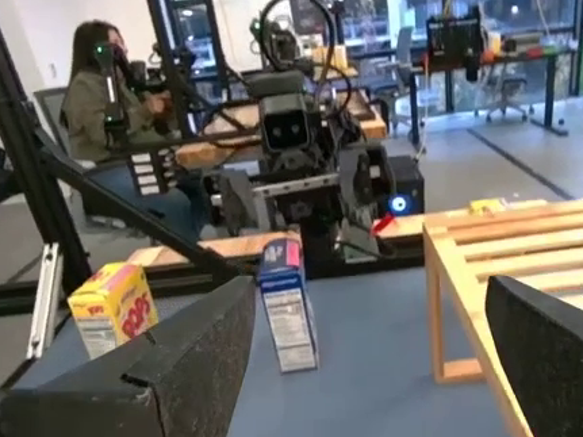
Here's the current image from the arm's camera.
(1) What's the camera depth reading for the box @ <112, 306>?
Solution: It's 43.4 centimetres away.
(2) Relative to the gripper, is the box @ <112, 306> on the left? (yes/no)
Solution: yes
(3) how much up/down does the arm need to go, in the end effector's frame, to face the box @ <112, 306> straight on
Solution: Target offset 17.3 centimetres down.
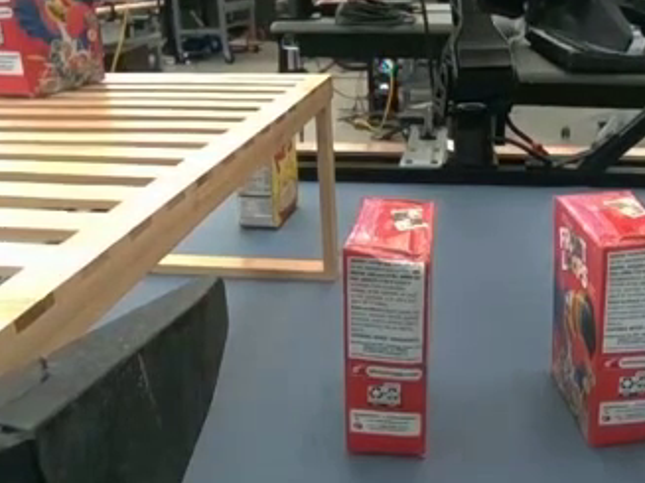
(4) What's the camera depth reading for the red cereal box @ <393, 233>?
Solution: It's 31.5 centimetres away.
